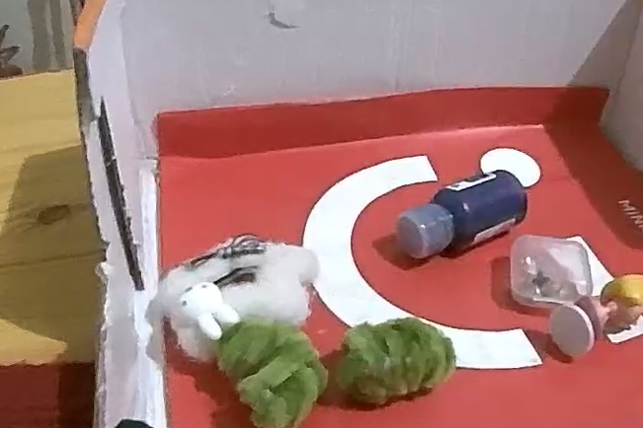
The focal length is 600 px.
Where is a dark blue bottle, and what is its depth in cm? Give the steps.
Location: (475, 209)
Endpoints: (450, 185), (472, 245)
Span in the image = √((472 - 450)² + (245 - 185)²) = 64 px
Real span ≈ 2.5 cm
Depth = focal length · real span / span in the image = 600 · 2.5 / 64 = 23.4 cm
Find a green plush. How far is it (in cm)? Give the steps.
Location: (403, 356)
Endpoints: (336, 370), (454, 352)
Span in the image = √((454 - 336)² + (370 - 352)²) = 119 px
Real span ≈ 3.7 cm
Depth = focal length · real span / span in the image = 600 · 3.7 / 119 = 18.7 cm
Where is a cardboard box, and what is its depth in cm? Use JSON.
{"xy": [266, 23], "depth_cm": 24.4}
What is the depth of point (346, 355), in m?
0.18
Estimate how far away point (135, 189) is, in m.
0.23
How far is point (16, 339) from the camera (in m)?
0.19
